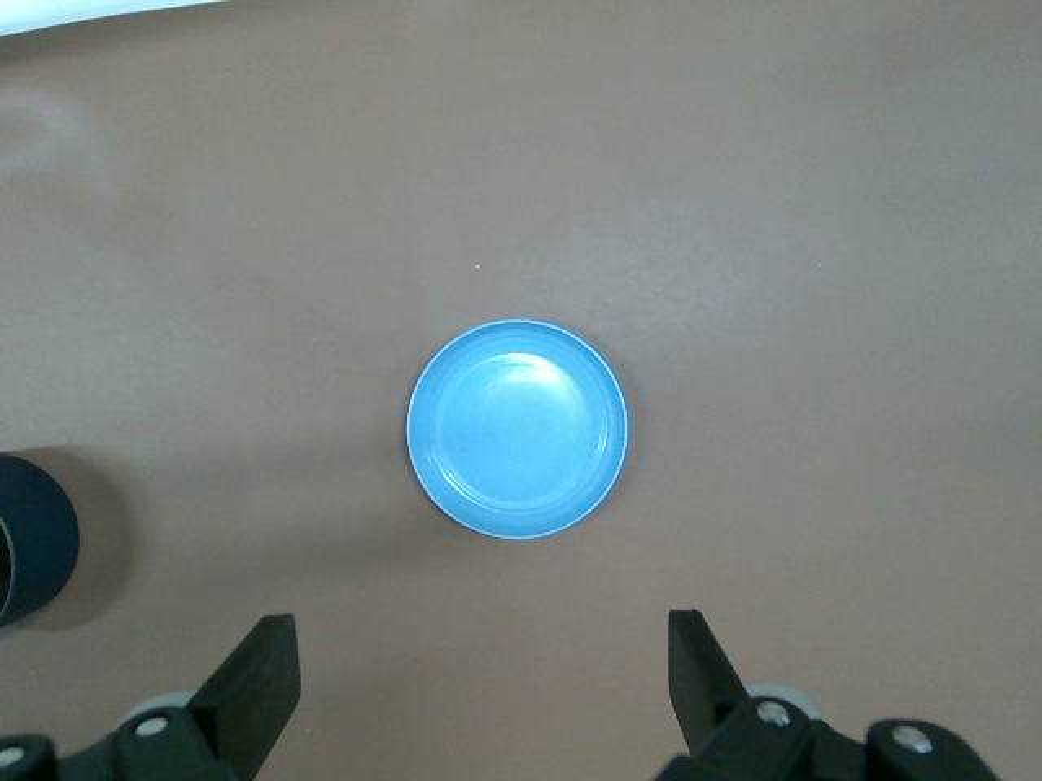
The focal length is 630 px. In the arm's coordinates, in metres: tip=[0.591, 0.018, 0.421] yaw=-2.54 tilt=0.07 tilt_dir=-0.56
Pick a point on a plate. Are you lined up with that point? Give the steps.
Plate: pixel (515, 423)
Where the gripper would land: (522, 435)
Error right in the image ≈ -0.006 m
Error up in the image ≈ 0.010 m
Image right, in the arm's axes = (cos(yaw), sin(yaw)) = (cos(-2.54), sin(-2.54)) = (-0.824, -0.566)
Image up, in the arm's axes = (-sin(yaw), cos(yaw)) = (0.566, -0.824)
Move = error right × image right + error up × image up = -0.006 × (-0.824, -0.566) + 0.010 × (0.566, -0.824) = (0.011, -0.005) m
Goal = tip + move = (0.591, 0.018) + (0.011, -0.005) = (0.602, 0.013) m
Distance to move = √(0.011² + (-0.005)²) = 0.012 m
Lined up (within 0.02 m)? 0.012 < 0.02, so yes
